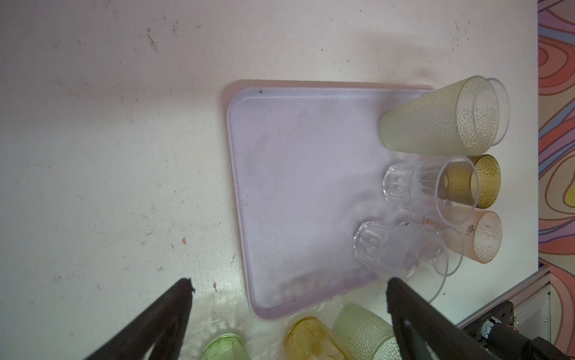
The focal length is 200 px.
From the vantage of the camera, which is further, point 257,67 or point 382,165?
point 382,165

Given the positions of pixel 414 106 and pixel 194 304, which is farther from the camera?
pixel 414 106

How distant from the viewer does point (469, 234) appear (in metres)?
0.295

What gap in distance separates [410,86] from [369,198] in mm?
190

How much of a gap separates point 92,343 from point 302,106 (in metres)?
0.329

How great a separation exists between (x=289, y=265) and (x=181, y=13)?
0.985 ft

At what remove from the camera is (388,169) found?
0.320 m

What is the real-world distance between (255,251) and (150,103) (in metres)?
0.191

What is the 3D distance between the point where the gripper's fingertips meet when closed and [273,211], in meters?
0.162

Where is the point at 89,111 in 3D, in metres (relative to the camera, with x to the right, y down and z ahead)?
(-0.188, -0.058, 0.189)

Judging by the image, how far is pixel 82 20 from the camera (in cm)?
18.5

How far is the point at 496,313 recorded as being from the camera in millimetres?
441

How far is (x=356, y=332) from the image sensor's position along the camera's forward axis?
0.277 meters

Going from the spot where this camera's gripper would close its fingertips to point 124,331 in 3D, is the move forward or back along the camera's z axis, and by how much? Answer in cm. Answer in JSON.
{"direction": "back", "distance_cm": 3.1}

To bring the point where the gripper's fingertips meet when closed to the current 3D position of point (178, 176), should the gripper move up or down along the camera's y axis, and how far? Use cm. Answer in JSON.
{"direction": "up", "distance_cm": 5.2}

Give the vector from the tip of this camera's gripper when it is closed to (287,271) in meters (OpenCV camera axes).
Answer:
(-0.001, 0.067, 0.172)

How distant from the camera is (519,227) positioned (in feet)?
1.563

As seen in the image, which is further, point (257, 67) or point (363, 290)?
point (363, 290)

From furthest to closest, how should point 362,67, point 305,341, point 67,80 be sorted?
point 362,67 → point 305,341 → point 67,80

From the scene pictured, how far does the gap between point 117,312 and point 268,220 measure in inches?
6.93

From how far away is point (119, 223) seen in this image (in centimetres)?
20.2

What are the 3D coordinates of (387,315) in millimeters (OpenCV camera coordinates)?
(168, 217, 338)

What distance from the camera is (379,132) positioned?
0.311 meters

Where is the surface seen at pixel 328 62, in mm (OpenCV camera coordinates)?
(56, -147, 277)

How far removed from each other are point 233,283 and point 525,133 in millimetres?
701

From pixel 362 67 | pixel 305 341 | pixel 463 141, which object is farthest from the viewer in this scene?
pixel 362 67

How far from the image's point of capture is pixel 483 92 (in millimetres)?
220
